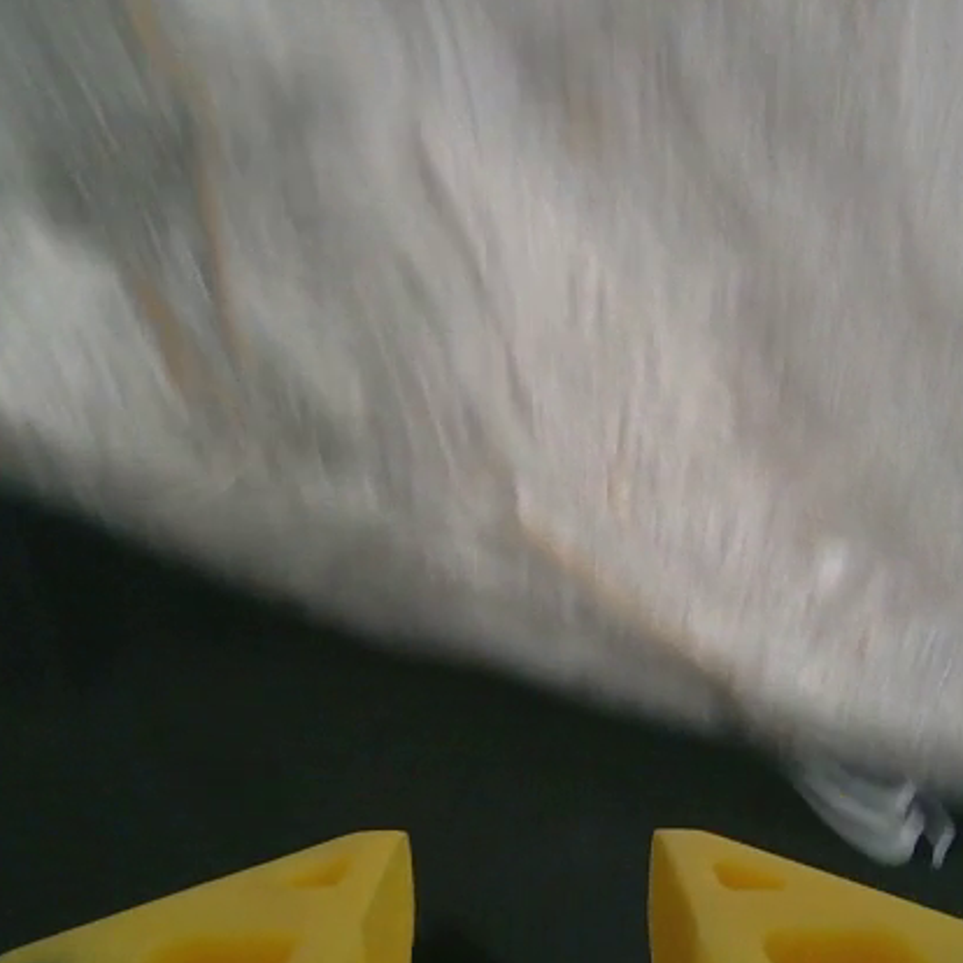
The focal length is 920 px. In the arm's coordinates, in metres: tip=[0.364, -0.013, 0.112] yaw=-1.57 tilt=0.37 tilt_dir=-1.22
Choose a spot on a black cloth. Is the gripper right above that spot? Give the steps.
Black cloth: pixel (31, 729)
Spot straight below the gripper: (356, 565)
Error right in the picture: about -0.063 m
Error up in the picture: about -0.025 m
Picture right, in the arm's axes = (cos(yaw), sin(yaw)) = (cos(-1.57), sin(-1.57)) = (0.001, -1.000)
Picture up, in the arm's axes = (-sin(yaw), cos(yaw)) = (1.000, 0.001)
Move = error right * picture right + error up * picture up = -0.063 * (0.001, -1.000) + (-0.025) * (1.000, 0.001) = (-0.025, 0.063) m
New position = tip + move = (0.364, -0.013) + (-0.025, 0.063) = (0.339, 0.050) m
Distance to move = sqrt((-0.025)^2 + 0.063^2) = 0.068 m
Lined up (within 0.02 m)? 0.068 >= 0.02, so no
